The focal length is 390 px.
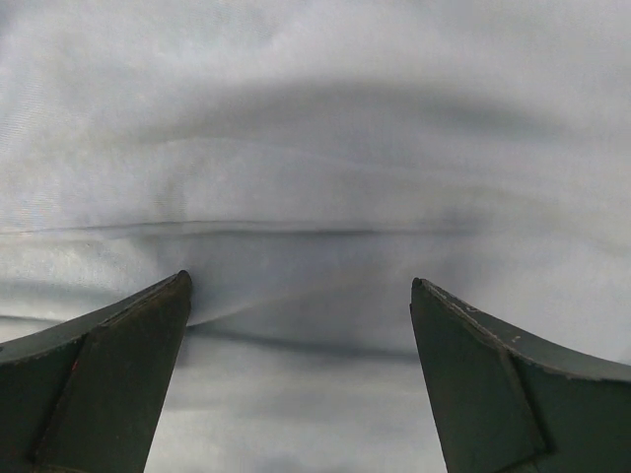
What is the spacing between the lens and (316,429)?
0.178 metres

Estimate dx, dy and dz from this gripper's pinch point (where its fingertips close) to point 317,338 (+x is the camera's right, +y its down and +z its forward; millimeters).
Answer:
(8, 25, 16)

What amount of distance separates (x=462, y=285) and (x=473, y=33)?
10.0cm

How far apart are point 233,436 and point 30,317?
0.316 feet

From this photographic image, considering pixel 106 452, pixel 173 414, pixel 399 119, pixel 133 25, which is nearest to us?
pixel 106 452

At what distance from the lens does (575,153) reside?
15.9 cm

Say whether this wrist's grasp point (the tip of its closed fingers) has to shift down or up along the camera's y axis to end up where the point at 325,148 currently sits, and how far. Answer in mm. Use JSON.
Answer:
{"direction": "up", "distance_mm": 51}

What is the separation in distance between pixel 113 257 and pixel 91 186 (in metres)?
0.027

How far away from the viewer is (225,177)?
141mm

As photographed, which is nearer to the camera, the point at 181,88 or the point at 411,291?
the point at 181,88

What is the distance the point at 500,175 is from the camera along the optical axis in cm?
15.4

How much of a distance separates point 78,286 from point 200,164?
6.6 cm

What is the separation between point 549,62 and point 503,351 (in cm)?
12.4

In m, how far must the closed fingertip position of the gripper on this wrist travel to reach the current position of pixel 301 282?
0.008

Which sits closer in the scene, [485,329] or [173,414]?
[485,329]

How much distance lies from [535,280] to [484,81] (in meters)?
0.091

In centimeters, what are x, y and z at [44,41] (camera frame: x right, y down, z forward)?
(-8.5, -6.2, 12.1)

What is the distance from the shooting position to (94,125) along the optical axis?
0.130 meters

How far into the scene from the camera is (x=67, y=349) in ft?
0.257

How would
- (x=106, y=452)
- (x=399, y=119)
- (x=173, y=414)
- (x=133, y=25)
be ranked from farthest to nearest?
(x=173, y=414)
(x=399, y=119)
(x=133, y=25)
(x=106, y=452)

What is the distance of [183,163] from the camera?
138 mm

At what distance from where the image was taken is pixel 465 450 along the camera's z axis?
0.308 ft

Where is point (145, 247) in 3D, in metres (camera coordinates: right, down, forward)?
(-0.064, 0.003, 0.145)

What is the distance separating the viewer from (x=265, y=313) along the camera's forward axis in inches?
6.26

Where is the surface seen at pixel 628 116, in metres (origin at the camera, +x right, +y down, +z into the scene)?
(0.130, -0.051, 0.158)

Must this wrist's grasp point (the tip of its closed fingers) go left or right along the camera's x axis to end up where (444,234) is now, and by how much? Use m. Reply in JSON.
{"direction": "right", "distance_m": 0.060}
